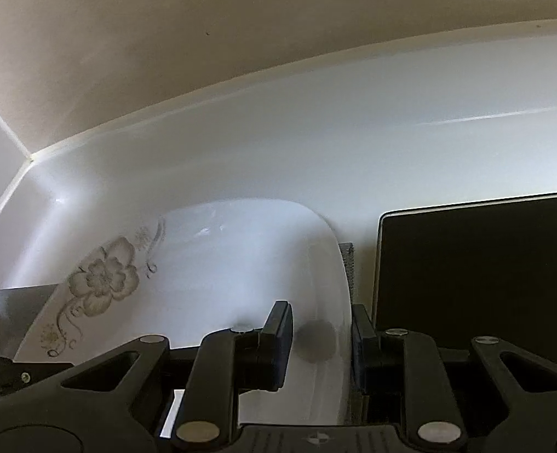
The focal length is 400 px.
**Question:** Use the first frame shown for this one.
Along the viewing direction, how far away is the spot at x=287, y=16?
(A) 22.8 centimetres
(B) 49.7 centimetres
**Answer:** A

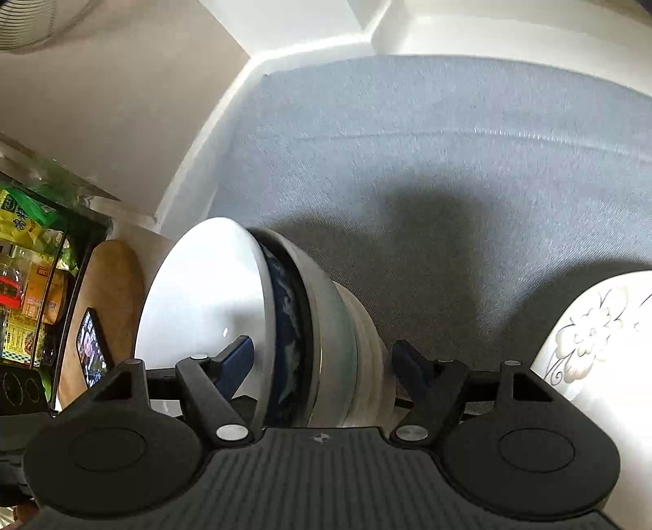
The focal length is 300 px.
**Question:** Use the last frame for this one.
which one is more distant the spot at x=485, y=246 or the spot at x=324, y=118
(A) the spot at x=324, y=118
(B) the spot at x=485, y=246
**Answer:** A

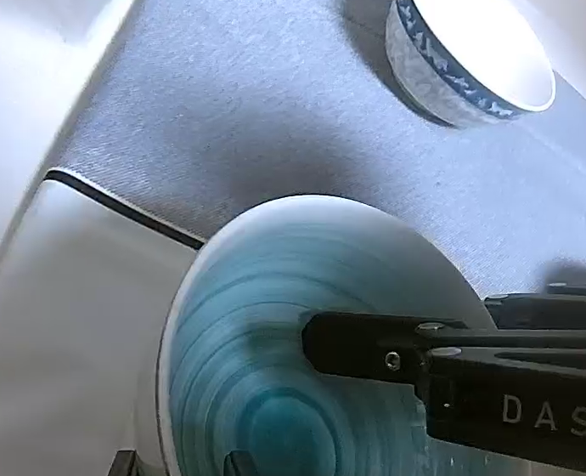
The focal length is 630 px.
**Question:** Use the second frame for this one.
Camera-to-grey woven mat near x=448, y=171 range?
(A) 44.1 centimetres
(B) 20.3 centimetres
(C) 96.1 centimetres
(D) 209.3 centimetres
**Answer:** B

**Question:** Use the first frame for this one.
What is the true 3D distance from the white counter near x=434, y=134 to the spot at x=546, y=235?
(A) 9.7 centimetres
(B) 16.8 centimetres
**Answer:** A

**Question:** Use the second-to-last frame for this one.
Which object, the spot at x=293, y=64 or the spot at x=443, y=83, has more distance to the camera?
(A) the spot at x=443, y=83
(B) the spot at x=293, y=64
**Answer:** B

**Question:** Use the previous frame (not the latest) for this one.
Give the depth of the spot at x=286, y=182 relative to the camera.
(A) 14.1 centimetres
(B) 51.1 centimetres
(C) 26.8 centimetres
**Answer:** C

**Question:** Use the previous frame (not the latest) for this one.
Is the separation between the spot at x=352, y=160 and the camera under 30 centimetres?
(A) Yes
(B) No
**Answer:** A

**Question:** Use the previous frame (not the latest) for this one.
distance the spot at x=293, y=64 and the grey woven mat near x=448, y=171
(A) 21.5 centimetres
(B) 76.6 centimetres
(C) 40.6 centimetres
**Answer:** A

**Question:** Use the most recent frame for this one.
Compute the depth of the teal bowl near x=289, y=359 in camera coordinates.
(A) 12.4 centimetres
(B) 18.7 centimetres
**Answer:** B

